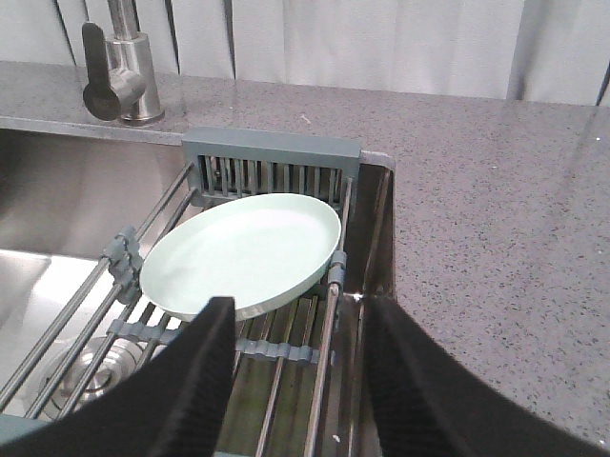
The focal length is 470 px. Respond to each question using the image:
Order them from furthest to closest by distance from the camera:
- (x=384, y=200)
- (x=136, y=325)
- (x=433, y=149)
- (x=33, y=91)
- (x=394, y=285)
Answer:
1. (x=33, y=91)
2. (x=433, y=149)
3. (x=384, y=200)
4. (x=136, y=325)
5. (x=394, y=285)

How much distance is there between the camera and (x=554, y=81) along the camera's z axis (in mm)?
603

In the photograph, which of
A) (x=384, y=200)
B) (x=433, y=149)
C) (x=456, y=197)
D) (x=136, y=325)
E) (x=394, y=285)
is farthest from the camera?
(x=433, y=149)

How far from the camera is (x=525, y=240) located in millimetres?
380

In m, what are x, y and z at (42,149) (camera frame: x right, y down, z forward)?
(-0.312, -0.072, 0.566)

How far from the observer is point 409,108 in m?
0.595

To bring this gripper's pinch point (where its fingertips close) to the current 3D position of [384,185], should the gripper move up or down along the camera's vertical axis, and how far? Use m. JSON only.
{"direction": "up", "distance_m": 0.056}

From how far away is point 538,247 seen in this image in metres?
0.373

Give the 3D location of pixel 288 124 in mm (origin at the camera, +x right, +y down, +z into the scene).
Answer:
(-20, -100, 555)

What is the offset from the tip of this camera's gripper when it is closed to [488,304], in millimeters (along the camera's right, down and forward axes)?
(124, 34, 202)

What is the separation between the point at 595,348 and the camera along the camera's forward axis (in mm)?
290

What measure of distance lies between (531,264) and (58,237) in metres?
0.572

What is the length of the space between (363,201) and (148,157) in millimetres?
253

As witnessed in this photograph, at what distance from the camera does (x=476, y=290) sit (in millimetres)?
334

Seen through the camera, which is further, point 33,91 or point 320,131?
point 33,91

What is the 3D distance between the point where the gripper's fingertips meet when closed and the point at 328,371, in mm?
193

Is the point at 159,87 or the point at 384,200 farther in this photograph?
the point at 159,87

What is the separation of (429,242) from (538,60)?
359mm

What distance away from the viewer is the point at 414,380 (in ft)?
0.271

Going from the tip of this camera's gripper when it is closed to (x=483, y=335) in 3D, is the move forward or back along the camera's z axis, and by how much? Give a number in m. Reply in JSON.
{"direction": "forward", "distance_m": 0.181}

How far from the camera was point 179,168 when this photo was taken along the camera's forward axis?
1.797ft

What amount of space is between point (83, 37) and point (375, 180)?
318 mm

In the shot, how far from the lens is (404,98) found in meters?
0.620

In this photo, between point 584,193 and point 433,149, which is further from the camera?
point 433,149

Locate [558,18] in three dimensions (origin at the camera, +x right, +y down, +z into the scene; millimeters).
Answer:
(297, -225, 564)

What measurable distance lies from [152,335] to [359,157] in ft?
0.859

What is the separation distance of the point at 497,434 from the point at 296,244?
0.378 meters
